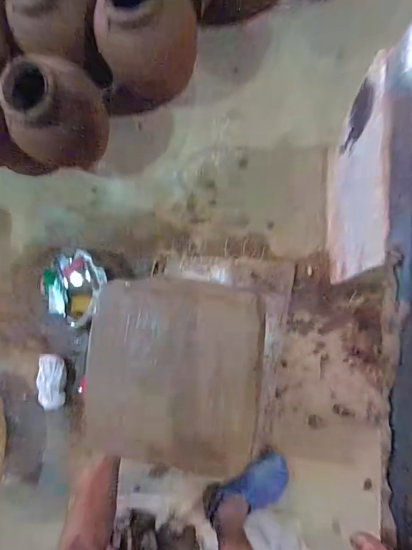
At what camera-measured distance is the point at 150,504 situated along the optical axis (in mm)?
966

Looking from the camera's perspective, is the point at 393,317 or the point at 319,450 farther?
the point at 319,450

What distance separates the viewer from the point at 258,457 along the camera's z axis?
0.97 meters

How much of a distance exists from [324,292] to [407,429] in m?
0.67

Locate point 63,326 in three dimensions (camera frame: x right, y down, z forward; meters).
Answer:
(-0.448, 0.163, 1.065)

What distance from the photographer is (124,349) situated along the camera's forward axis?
72.3cm

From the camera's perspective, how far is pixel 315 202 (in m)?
1.02

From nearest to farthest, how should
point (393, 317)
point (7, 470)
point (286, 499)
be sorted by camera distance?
point (393, 317), point (286, 499), point (7, 470)

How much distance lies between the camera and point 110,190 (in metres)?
1.06

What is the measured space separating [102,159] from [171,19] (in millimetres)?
404

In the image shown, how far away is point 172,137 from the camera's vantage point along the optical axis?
105.4 cm

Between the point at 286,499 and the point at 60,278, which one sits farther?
the point at 60,278

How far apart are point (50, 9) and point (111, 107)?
0.809 feet

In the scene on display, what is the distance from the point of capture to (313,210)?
1012mm

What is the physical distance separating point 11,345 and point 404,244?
3.661 ft

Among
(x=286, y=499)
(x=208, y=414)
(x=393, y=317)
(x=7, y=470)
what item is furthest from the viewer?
(x=7, y=470)

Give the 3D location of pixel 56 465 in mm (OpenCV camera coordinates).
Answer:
(-464, 590, 1029)

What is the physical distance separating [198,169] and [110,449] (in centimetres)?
78.3

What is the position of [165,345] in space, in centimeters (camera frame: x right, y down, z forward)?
(-8.5, 14.7, 72.2)

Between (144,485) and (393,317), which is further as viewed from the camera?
(144,485)

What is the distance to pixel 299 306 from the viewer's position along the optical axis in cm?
99.9

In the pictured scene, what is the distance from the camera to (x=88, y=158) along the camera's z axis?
1.03m
